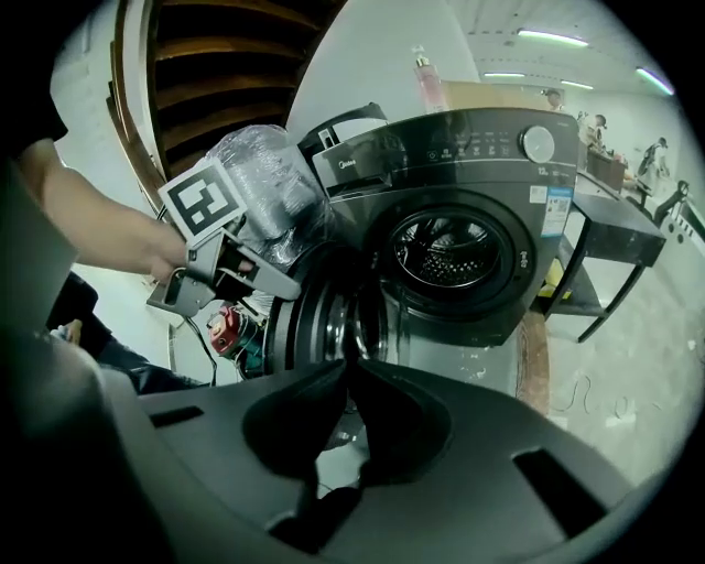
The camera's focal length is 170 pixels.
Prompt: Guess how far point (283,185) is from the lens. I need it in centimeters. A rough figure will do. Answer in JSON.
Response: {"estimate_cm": 56}

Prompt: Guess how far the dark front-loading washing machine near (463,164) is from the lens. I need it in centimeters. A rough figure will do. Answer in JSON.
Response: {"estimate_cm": 23}

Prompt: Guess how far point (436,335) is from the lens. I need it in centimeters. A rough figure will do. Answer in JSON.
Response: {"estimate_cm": 68}

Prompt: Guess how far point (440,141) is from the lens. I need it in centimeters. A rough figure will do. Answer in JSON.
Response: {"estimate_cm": 22}

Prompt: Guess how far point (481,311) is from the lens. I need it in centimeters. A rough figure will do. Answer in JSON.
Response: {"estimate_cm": 48}

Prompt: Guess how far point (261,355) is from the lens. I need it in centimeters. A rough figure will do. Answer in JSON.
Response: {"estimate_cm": 90}

